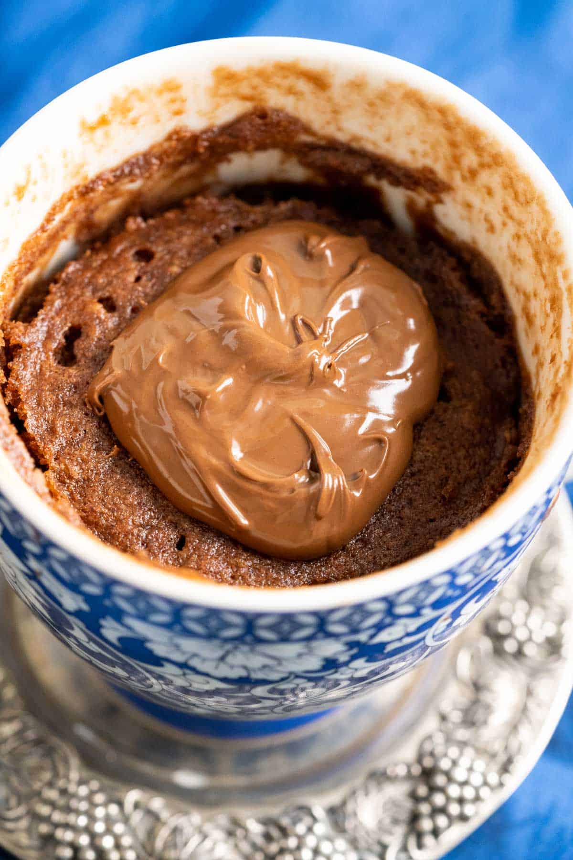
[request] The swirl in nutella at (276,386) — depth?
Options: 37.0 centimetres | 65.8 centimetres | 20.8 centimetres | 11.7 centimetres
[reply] 20.8 centimetres
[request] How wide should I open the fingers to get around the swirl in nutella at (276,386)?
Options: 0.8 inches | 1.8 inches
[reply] 1.8 inches
